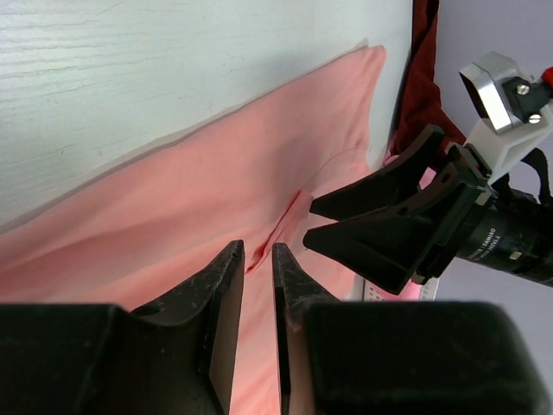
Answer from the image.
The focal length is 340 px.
40 mm forward along the gripper axis — would that still leave it short of the pink cloth @ [123, 239]?
Answer:
No.
Left or right: which way must the jaws travel to line up with the pink cloth @ [123, 239]?
Answer:
Left.
